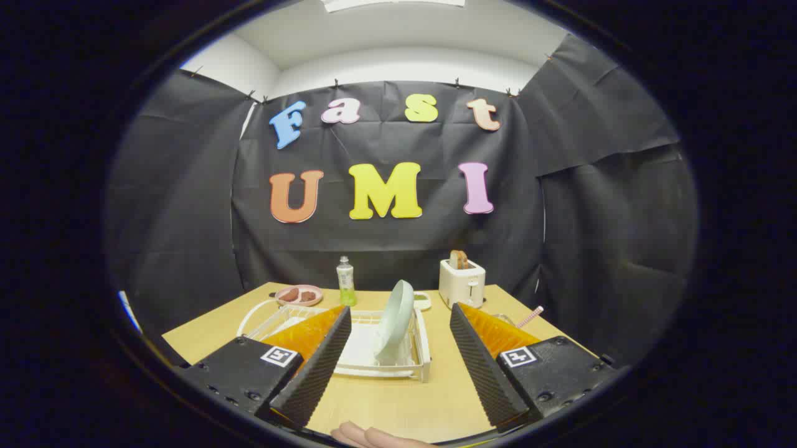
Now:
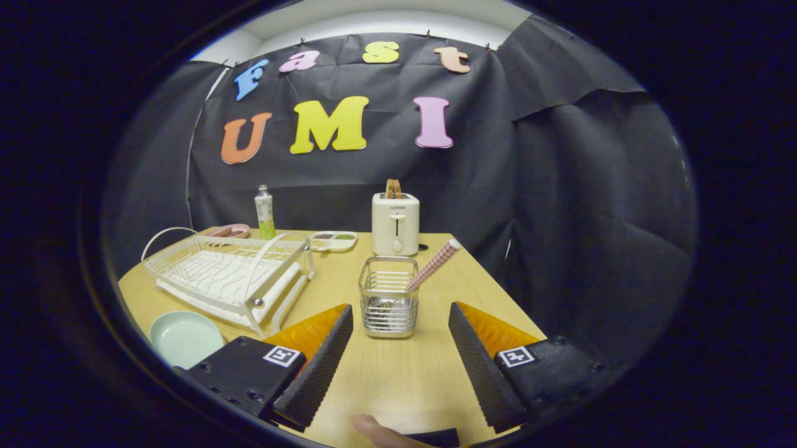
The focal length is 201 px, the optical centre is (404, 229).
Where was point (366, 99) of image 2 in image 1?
[418, 166]
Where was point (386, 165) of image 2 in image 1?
[440, 231]
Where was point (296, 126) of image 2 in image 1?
[353, 191]
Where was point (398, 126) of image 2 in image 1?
[447, 193]
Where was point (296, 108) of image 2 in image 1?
[351, 170]
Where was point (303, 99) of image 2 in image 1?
[356, 161]
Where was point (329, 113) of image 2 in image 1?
[384, 179]
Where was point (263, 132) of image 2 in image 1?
[317, 193]
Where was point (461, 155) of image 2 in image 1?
[498, 215]
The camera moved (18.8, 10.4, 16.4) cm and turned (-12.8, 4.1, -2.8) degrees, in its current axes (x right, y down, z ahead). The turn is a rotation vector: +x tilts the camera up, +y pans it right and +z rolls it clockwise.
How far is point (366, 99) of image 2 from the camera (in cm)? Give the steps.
In image 1: (418, 166)
Lens distortion: too large to triangulate
Depth ≈ 69.6 cm
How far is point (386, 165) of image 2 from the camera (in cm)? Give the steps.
In image 1: (440, 231)
Lens distortion: too large to triangulate
Depth ≈ 78.7 cm
